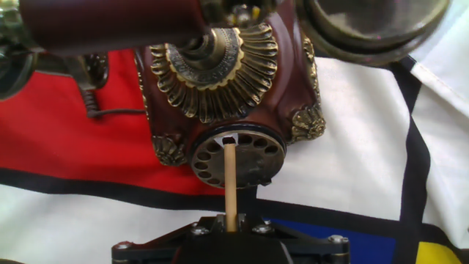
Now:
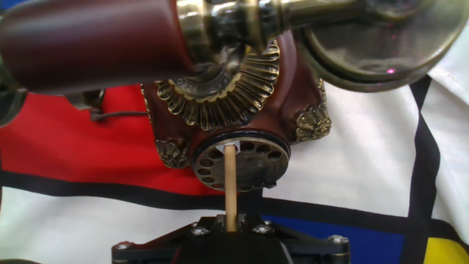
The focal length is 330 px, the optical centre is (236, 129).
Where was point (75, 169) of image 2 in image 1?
[70, 166]
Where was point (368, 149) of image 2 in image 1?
[361, 152]
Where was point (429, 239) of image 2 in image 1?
[420, 243]
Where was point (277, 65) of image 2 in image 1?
[275, 61]
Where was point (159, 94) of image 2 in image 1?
[159, 86]
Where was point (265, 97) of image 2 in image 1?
[263, 91]
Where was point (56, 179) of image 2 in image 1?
[50, 176]
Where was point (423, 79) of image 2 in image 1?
[413, 84]
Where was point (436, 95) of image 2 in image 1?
[426, 100]
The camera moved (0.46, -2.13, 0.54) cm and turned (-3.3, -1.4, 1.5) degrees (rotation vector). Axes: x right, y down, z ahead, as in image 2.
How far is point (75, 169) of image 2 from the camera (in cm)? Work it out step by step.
Match in image 1: (70, 166)
Lens distortion: small
Without the rotation = (70, 166) rotated by (3.3, 1.4, -1.5) degrees = (82, 151)
Shift in y = 151 - 169 = -18 px
Pixels from centre = 151 - 129 = 22 px
Depth = (focal length × move down - pixels from centre × move ahead) / shift = (330 × (-2.13) - 22 × 0.54) / (-18) = (-702.9 - 11.88) / (-18) = -714.78 / (-18) = 39.7 cm
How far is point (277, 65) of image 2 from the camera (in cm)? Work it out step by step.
Match in image 1: (275, 61)
Lens distortion: small
Without the rotation = (275, 61) rotated by (3.3, 1.4, -1.5) degrees = (282, 40)
Shift in y = 40 - 65 = -25 px
Pixels from centre = 40 - 129 = -89 px
Depth = (focal length × move down - pixels from centre × move ahead) / shift = (330 × (-2.13) - (-89) × 0.54) / (-25) = (-702.9 - (-48.06)) / (-25) = -654.84 / (-25) = 26.2 cm
